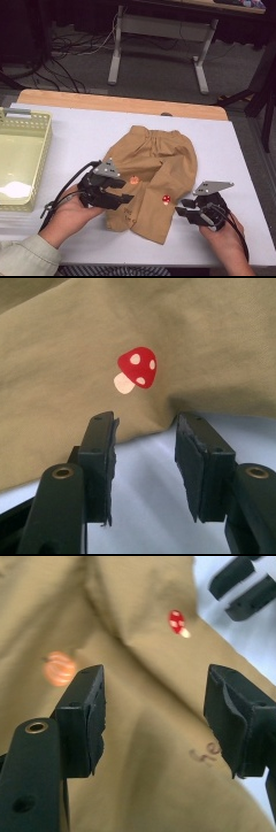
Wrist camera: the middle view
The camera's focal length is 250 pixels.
Looking through the camera, the mushroom at x=138, y=368 is about 14.6 centimetres away.
Between the spot at pixel x=5, y=292 and the spot at pixel x=175, y=456, the greater distance from the camera belongs to the spot at pixel x=5, y=292.
Of the spot at pixel x=138, y=481 and the spot at pixel x=230, y=464, the one sitting further away is the spot at pixel x=138, y=481.
The spot at pixel x=135, y=497 is at a depth of 12.6 centimetres.
The camera sees the spot at pixel x=242, y=350 at a depth of 11.9 centimetres.
